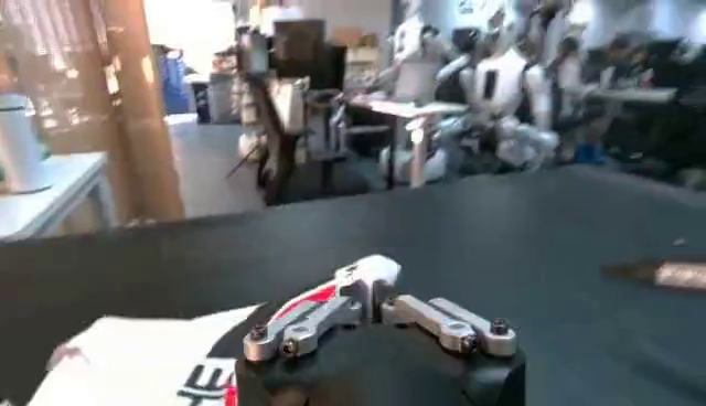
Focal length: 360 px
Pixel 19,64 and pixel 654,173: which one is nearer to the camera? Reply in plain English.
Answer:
Pixel 19,64, I think.
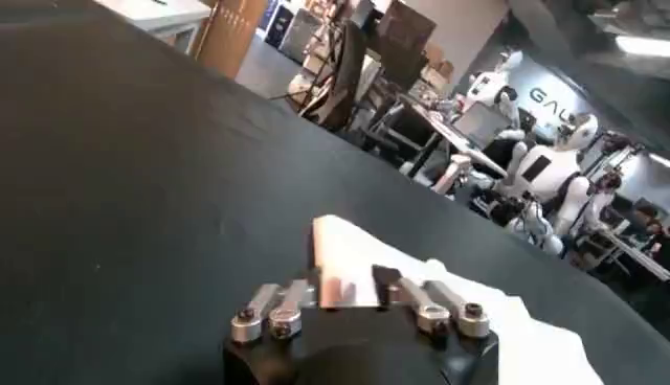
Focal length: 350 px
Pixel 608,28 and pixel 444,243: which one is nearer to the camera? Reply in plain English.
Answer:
Pixel 444,243, I think.
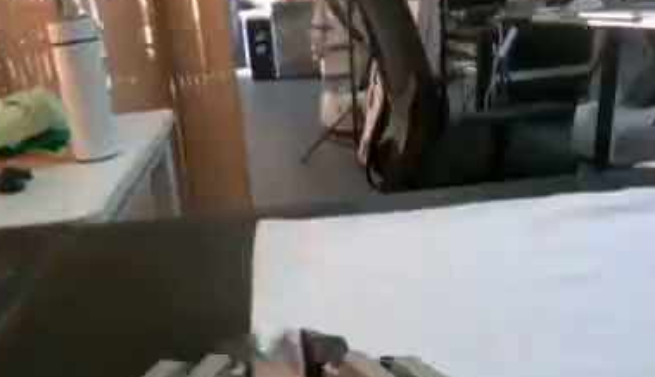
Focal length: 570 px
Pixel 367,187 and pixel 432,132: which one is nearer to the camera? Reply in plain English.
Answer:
Pixel 432,132, I think.
